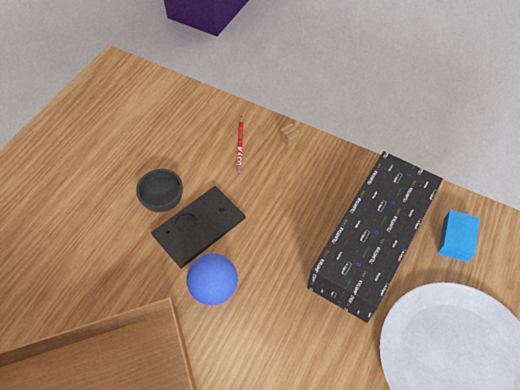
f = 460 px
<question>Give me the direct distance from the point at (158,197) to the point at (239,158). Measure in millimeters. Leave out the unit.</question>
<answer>139</answer>
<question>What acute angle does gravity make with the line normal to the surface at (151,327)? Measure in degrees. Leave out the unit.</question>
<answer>0</answer>
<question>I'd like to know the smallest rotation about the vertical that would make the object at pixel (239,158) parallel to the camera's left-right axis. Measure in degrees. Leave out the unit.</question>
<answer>89</answer>
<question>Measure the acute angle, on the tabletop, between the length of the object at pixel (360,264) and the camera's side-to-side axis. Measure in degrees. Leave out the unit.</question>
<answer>58</answer>
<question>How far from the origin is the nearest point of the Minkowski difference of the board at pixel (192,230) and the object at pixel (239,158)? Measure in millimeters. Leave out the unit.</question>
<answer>42</answer>
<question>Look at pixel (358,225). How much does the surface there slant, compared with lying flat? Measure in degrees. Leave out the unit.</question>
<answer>0</answer>
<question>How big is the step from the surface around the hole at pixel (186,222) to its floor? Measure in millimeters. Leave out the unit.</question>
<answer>5</answer>
